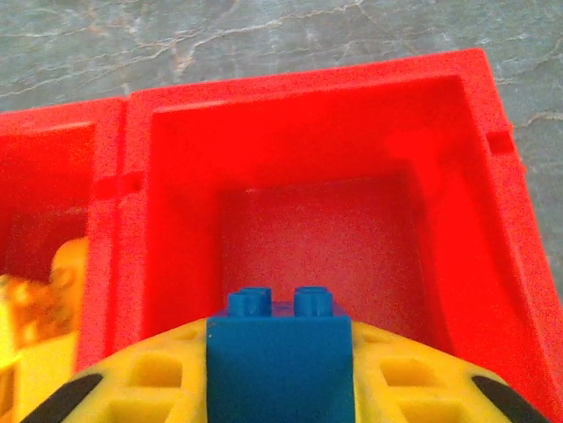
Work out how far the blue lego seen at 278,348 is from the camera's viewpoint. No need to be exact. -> About 7 cm.
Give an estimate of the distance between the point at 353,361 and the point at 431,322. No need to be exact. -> About 10 cm.
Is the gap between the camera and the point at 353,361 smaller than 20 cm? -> Yes.
